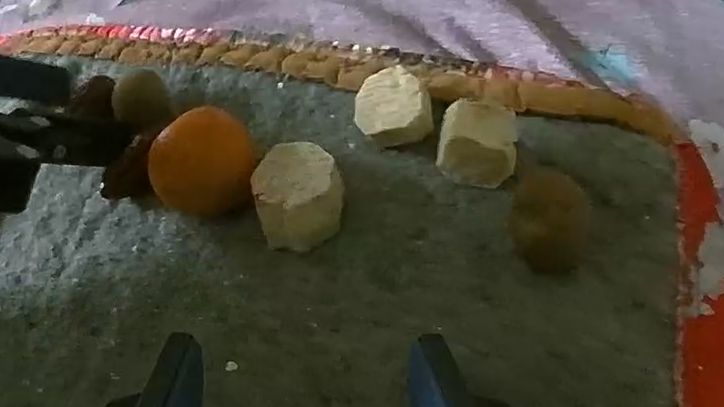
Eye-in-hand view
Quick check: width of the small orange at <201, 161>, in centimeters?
3.3 cm

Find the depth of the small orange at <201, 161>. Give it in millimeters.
164 mm

